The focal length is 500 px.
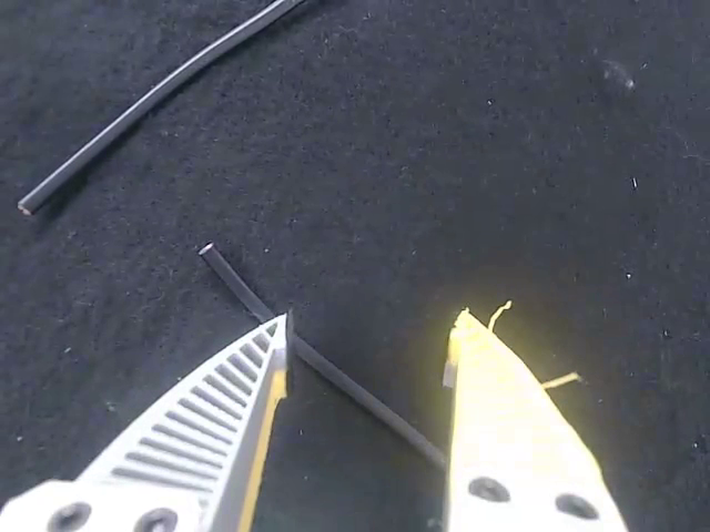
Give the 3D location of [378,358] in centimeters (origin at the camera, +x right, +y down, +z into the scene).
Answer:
(1.2, 3.4, 17.1)

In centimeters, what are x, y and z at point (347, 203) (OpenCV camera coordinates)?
(0.2, -2.0, 17.8)

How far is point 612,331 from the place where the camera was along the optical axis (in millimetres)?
200

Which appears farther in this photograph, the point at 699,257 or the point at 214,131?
the point at 699,257

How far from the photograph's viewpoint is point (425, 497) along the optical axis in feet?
0.549

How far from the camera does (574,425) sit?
0.187 m

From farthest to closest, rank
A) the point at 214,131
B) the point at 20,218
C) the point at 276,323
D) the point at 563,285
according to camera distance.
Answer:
1. the point at 563,285
2. the point at 214,131
3. the point at 20,218
4. the point at 276,323

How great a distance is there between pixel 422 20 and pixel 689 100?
13.6 cm

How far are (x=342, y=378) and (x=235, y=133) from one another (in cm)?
8.9

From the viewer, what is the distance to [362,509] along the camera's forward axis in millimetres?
161

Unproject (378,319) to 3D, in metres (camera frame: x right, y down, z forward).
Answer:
(0.013, 0.021, 0.173)

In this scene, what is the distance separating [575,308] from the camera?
0.645 feet

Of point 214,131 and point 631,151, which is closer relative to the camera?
point 214,131

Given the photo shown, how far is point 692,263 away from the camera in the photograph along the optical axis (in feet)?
0.712

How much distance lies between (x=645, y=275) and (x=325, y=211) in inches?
5.39

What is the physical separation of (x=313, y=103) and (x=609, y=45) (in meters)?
0.143

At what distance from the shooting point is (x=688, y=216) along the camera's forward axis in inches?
8.71

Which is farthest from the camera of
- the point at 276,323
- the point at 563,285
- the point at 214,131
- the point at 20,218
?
the point at 563,285

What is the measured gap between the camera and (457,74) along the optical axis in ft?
0.657

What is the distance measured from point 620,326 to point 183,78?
7.39 inches

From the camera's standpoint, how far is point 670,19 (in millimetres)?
242

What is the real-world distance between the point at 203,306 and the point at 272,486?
59 mm

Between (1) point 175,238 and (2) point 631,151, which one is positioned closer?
(1) point 175,238
